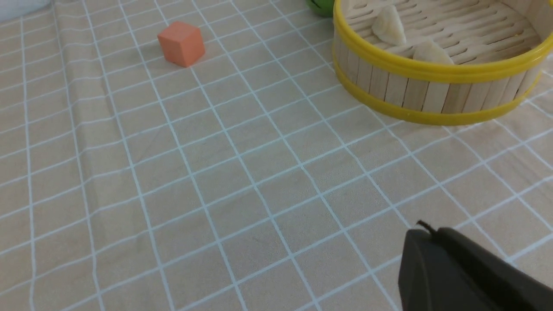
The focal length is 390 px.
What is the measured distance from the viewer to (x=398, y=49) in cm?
41.6

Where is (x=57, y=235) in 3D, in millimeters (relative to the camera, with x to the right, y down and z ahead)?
(-190, 64, 335)

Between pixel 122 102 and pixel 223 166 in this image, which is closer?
pixel 223 166

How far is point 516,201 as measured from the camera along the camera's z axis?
0.331 metres

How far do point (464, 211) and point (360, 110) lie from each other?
144 millimetres

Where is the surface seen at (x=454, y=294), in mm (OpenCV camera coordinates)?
(38, 29, 84)

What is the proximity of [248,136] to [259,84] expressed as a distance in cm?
8.3

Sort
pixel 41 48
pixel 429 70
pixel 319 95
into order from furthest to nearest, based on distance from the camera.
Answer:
pixel 41 48 → pixel 319 95 → pixel 429 70

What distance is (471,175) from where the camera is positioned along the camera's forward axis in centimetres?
35.0

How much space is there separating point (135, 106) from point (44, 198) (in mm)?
133

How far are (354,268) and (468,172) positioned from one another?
0.144m

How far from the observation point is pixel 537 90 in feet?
1.365

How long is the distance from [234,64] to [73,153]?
205mm

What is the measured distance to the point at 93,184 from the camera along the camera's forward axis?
36.8 centimetres

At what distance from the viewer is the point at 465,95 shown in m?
0.356

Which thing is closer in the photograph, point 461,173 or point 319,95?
point 461,173

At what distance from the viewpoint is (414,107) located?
0.378 m

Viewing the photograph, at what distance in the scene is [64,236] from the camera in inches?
13.13

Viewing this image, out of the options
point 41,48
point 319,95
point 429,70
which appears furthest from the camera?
point 41,48

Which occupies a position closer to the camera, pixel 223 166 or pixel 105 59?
pixel 223 166

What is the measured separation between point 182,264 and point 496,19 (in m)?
0.405

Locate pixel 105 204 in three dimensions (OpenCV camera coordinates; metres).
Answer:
(-0.157, 0.040, 0.352)

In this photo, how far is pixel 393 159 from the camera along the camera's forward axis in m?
0.367
